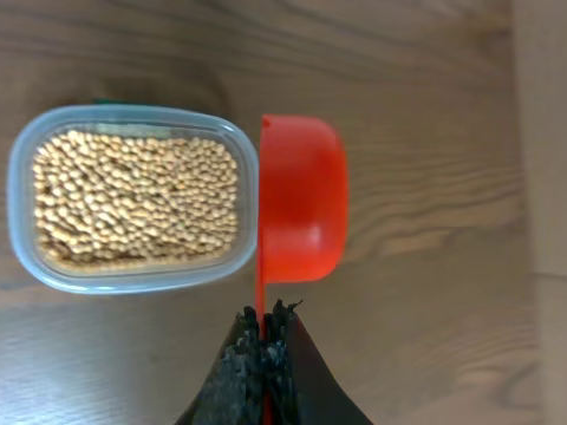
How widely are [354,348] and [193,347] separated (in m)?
0.18

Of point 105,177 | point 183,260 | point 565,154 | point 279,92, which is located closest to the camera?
point 105,177

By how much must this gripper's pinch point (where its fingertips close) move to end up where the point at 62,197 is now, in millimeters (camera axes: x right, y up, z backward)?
(-135, 44, -140)

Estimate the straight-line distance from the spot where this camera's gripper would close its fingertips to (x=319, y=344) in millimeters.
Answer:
316

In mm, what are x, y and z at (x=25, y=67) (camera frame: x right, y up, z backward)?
(-195, 109, -273)

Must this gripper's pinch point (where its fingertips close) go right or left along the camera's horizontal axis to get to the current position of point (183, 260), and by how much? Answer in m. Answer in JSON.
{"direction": "left", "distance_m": 0.065}

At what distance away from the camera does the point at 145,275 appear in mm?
248

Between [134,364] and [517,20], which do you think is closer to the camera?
[134,364]

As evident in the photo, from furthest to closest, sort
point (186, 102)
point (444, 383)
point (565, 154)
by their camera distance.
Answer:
point (565, 154) > point (444, 383) > point (186, 102)

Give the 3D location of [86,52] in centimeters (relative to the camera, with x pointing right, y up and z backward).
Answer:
(-15.8, 12.8, -29.4)

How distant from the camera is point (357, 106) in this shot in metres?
0.42

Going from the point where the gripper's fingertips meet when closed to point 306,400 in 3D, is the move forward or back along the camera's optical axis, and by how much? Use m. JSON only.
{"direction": "back", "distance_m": 0.036}

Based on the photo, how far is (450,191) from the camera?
493mm

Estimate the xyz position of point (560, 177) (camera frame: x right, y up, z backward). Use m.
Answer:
(0.379, 0.048, -0.550)

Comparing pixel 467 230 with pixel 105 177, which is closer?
pixel 105 177

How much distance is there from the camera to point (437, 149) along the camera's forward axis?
48.4 centimetres

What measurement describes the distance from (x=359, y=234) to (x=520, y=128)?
328 millimetres

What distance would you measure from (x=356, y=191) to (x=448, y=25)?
26.8 cm

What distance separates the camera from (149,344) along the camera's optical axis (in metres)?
0.31

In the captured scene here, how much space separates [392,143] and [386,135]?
0.01m

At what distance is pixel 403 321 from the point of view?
447mm

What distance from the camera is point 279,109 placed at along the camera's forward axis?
37.8 cm

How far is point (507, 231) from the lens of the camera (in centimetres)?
54.4

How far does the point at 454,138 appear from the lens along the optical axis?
0.50 metres

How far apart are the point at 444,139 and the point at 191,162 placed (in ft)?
1.13

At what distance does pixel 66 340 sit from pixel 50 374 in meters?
0.03

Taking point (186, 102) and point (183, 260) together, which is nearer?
point (183, 260)
